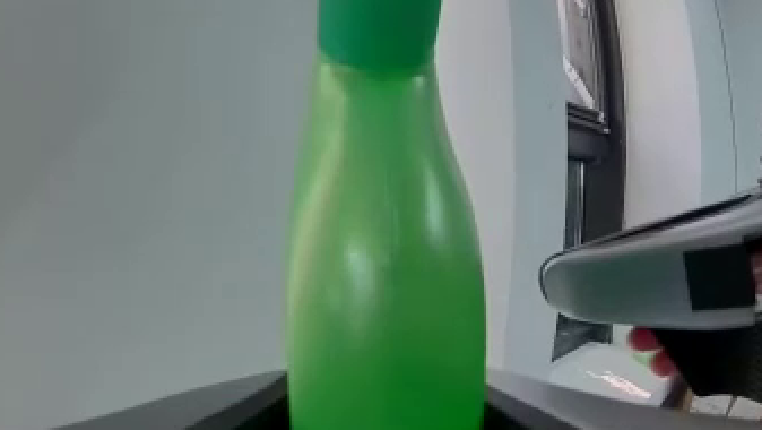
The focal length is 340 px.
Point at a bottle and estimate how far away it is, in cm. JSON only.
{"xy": [383, 286], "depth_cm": 6.0}
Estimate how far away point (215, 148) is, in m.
0.349
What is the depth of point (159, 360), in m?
0.312
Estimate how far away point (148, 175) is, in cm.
31.4
